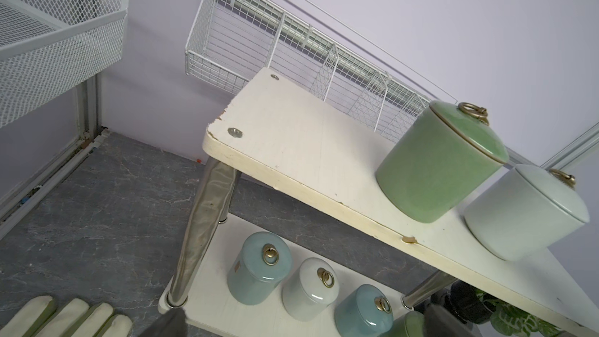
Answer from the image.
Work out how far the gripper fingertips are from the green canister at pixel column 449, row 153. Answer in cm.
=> 17.6
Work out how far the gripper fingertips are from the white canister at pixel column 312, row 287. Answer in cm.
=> 30.0
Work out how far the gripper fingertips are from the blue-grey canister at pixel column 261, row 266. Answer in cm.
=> 27.0
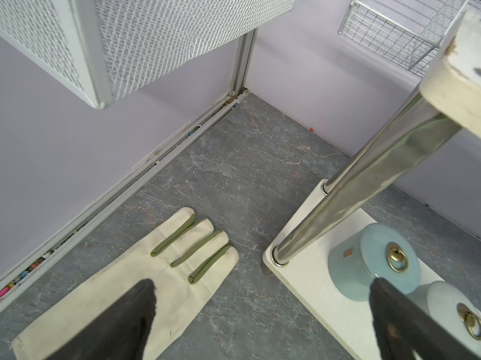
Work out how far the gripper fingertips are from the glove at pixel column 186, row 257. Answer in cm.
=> 27.3
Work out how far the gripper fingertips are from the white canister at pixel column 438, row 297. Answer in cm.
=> 28.9
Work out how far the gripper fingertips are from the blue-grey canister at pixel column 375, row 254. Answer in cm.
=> 22.5
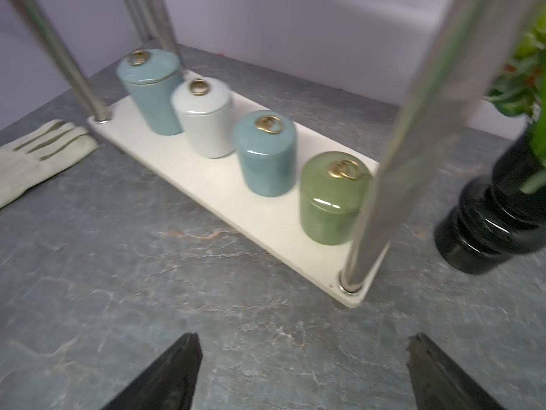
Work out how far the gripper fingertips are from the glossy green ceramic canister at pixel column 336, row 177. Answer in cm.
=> 17.1
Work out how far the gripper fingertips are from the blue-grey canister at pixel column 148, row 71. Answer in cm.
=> 37.4
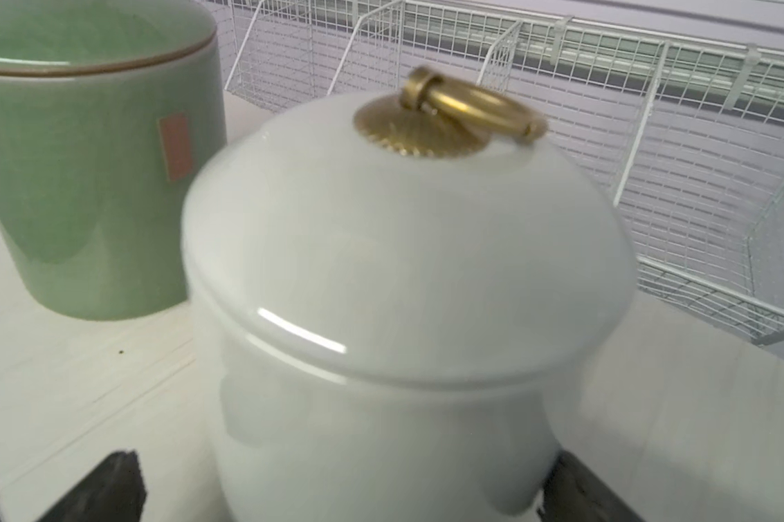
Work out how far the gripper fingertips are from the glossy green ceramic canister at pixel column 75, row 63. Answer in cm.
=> 10.9
